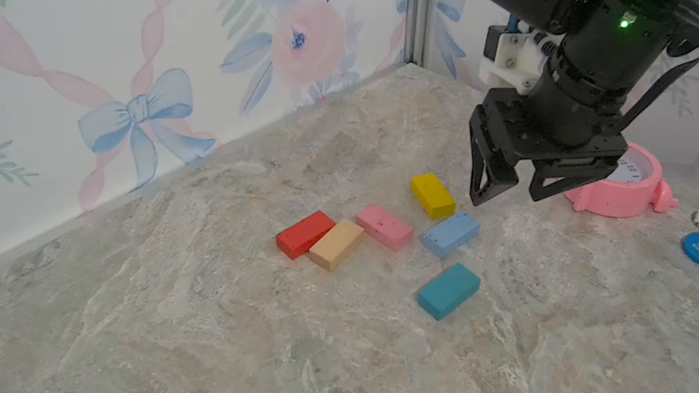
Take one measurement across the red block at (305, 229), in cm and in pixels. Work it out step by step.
Actual size ≈ 6.1 cm
Edge pixels: (283, 251), (323, 213)
Size in pixels = √((323 - 283)² + (251 - 213)²) = 55 px
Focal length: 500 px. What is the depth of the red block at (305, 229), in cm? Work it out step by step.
Depth = focal length · actual size / size in pixels = 500 · 6.1 / 55 = 55.5 cm
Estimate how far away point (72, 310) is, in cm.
46.9
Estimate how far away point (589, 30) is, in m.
0.312
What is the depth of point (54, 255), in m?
0.522
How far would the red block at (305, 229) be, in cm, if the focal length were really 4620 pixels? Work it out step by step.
Depth = focal length · actual size / size in pixels = 4620 · 6.1 / 55 = 512.4 cm
